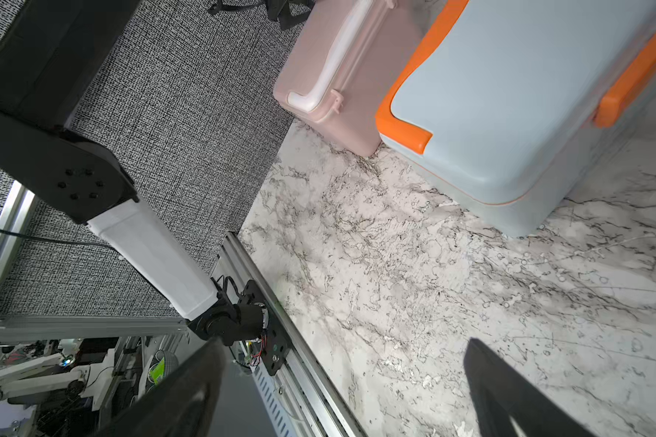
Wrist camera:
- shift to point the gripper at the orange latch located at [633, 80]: 7 inches to the right; 3 inches up
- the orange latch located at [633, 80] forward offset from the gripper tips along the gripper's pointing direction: 4 inches
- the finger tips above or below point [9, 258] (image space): below
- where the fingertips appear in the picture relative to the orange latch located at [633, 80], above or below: below
